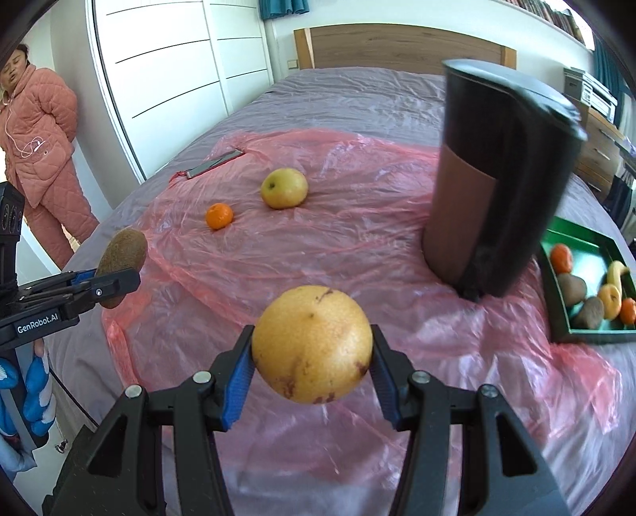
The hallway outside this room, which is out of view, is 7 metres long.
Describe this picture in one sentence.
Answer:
A gripper is over a bed covered with a thin reddish plastic sheet, with fruit, a dark bin-like container and a green tray on it, while a person in a padded suit stands to the left.
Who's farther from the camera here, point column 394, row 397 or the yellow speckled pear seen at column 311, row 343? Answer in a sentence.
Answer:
For point column 394, row 397 versus the yellow speckled pear seen at column 311, row 343, the deeper object is the yellow speckled pear seen at column 311, row 343.
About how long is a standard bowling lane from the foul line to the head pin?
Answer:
It is about 60 feet, or roughly 18.3 metres.
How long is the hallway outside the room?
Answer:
The hallway is 7 metres long.
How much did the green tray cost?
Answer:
I can't tell the tray's price from the photo.
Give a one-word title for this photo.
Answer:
Fruit
